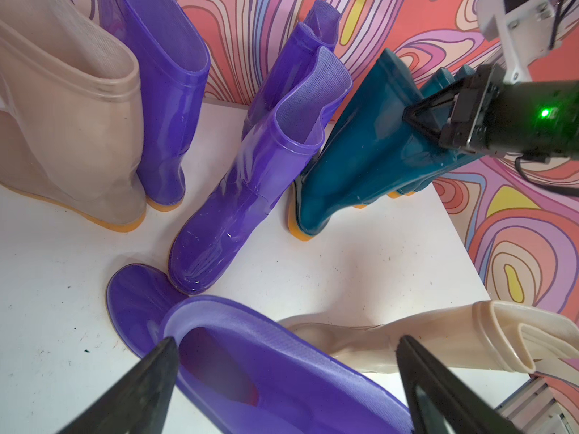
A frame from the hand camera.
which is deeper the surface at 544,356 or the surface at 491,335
It would be the surface at 544,356.
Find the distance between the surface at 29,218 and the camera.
Its depth is about 31.9 cm.
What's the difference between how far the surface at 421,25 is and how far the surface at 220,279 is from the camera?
About 16.2 cm further away.
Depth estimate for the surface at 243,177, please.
About 32.0 cm.
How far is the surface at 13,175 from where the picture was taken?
The surface at 13,175 sits about 31.3 cm away.
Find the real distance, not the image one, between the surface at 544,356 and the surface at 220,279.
Roughly 39.2 cm in a straight line.
